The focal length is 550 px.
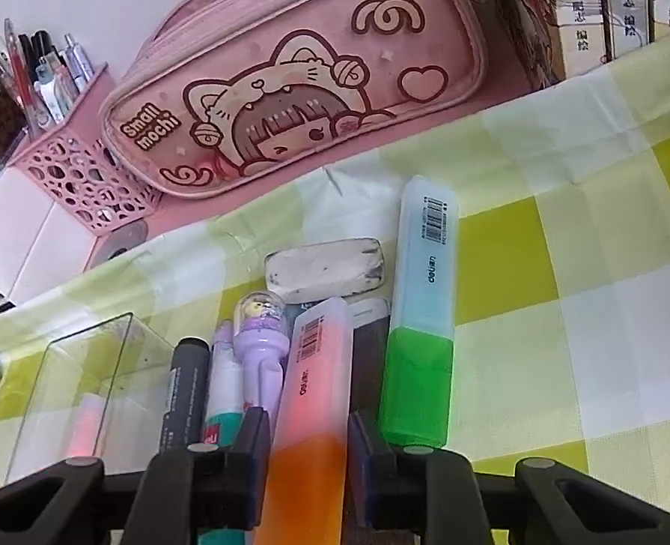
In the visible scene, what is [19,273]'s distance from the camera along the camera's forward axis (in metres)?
0.34

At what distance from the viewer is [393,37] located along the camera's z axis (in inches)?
10.09

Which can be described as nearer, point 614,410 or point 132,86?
point 614,410

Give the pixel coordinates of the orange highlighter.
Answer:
[305, 451]

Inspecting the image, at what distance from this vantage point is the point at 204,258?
30.2cm

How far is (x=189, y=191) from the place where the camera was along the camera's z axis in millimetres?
344

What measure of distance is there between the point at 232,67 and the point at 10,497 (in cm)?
24.3

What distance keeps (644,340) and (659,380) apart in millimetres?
16

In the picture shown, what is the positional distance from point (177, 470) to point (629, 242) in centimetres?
17.5

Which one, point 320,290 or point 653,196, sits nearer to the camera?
point 653,196

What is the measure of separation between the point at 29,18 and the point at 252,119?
0.676ft

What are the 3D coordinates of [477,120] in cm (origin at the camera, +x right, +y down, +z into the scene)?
(5.6, -5.9, 20.7)

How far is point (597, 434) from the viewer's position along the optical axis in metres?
0.15

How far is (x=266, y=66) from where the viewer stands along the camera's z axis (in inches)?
10.52

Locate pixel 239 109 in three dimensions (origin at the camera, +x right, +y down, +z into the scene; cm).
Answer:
(-5.0, -8.7, 28.7)

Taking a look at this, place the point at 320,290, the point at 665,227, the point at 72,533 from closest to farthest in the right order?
the point at 72,533
the point at 665,227
the point at 320,290

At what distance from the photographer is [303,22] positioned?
0.820ft

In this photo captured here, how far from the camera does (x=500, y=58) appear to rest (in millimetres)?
294
